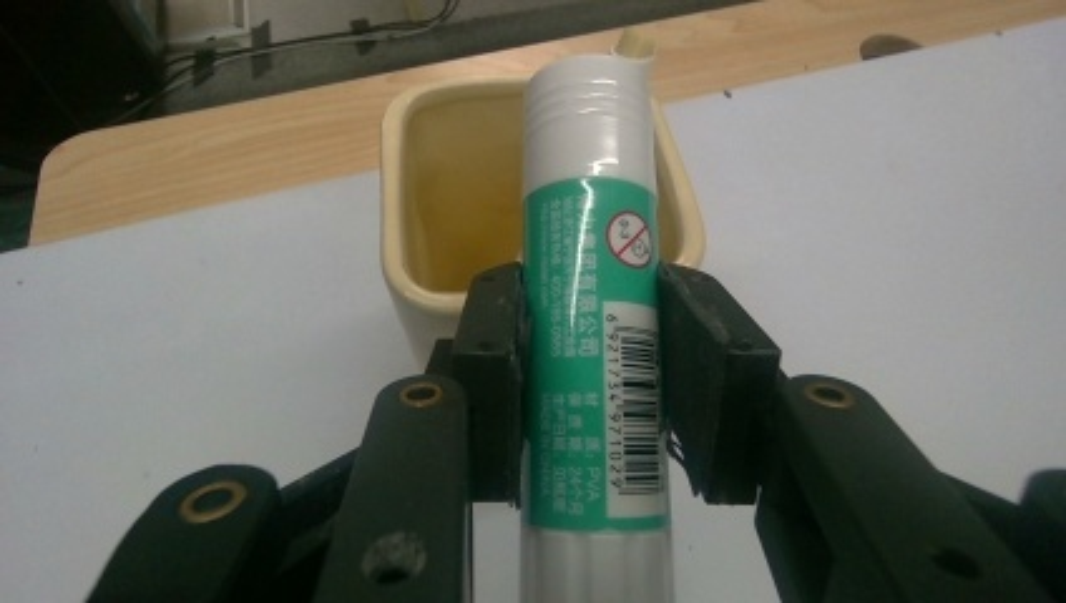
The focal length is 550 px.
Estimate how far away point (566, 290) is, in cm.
9.5
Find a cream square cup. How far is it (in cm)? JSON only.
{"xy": [453, 119], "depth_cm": 17.4}
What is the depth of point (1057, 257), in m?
0.27
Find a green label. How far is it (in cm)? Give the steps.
Pixel: (594, 425)
Endpoints: (597, 179), (597, 528)
Size in the image = 528 − 179 = 349 px
Physical size ≈ 5.9 cm
Depth = focal length × physical size ÷ size in the image = 550 × 5.9 ÷ 349 = 9.3 cm
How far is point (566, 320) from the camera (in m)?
0.09
